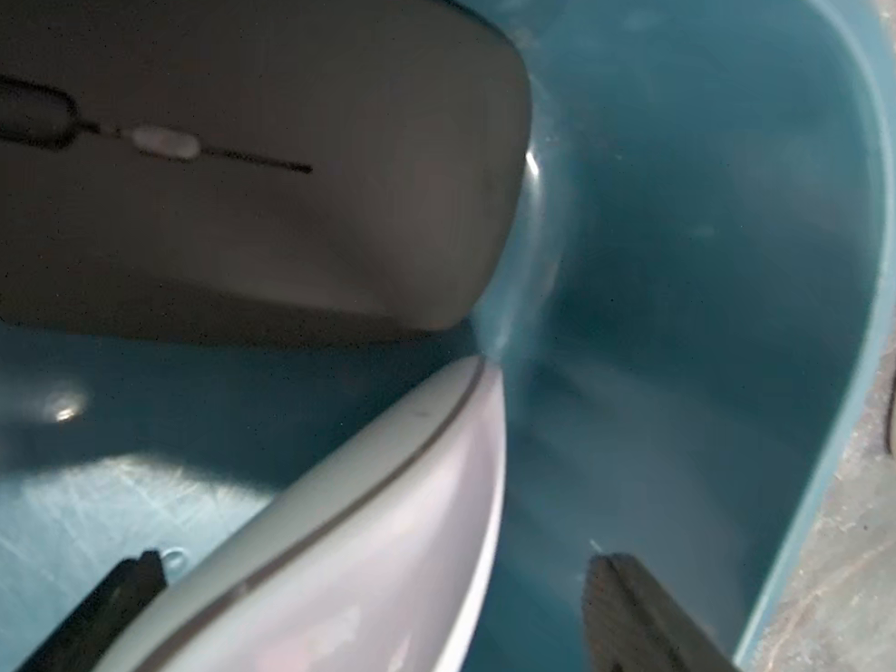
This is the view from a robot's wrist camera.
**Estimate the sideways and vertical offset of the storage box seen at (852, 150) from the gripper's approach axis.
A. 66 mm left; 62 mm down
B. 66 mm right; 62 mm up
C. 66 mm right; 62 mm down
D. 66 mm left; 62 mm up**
B. 66 mm right; 62 mm up

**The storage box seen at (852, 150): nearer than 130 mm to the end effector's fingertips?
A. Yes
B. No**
A. Yes

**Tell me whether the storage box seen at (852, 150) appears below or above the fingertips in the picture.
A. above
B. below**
A. above

